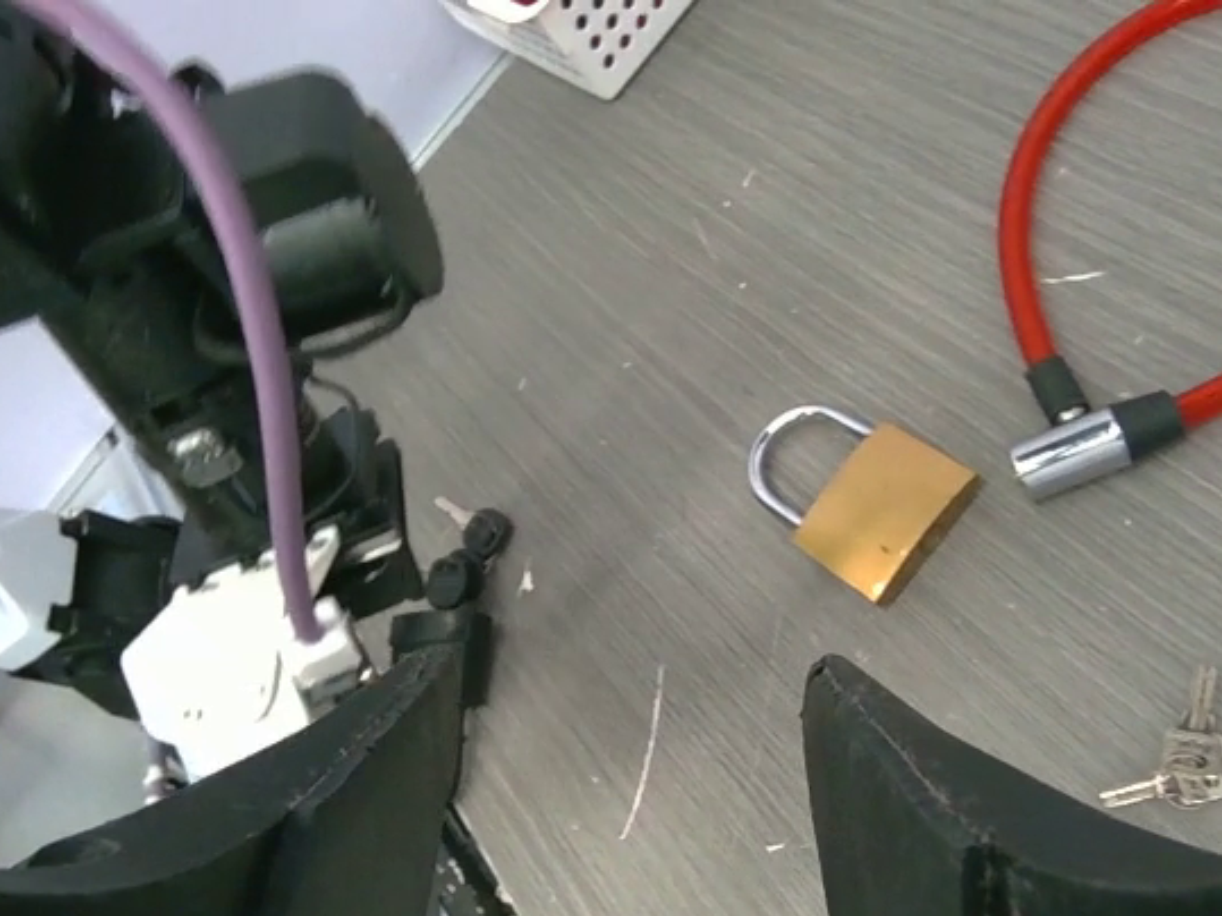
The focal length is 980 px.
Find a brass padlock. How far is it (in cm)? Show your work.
Location: (898, 493)
Edge pixels: (805, 550), (894, 427)
Size in pixels = √((894 - 805)² + (550 - 427)²) = 152 px
Real size ≈ 6.5 cm
Depth = focal length · real size / size in pixels = 980 · 6.5 / 152 = 41.9 cm
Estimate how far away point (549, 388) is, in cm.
54.8
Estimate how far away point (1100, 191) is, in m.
0.422
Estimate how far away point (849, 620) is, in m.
0.417
